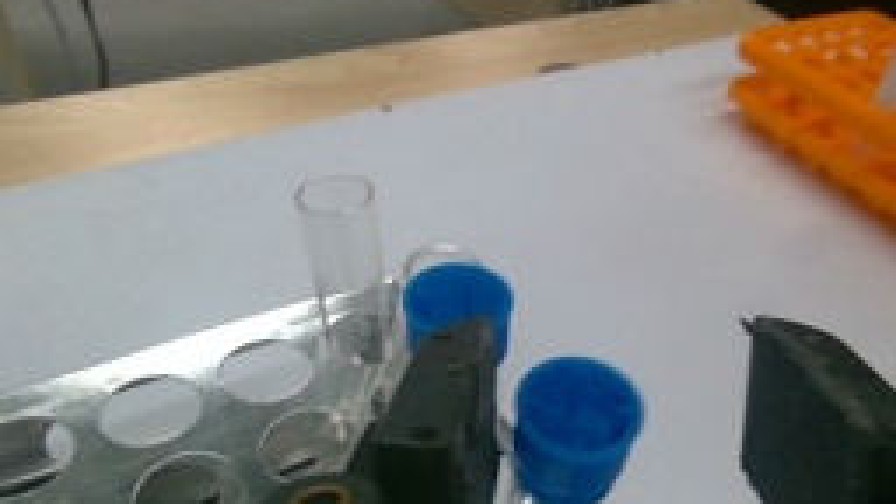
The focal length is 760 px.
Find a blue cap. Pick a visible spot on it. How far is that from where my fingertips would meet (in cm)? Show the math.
Where the fingertips would meet: pixel (614, 411), depth: about 11.2 cm
Blue cap: pixel (456, 292), depth: about 10.2 cm
Ahead = object depth - fingertip depth = 10.2 - 11.2 = -1.0 cm
Right of the fingertips: about -2.2 cm
Down from the fingertips: about -1.7 cm
Total distance = sqrt(ahead^2 + right^2 + down^2) = sqrt((-1.0)^2 + (-2.2)^2 + (-1.7)^2) = 3.0 cm
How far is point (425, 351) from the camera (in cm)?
9.2
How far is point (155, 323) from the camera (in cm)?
26.1
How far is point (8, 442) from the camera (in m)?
0.142
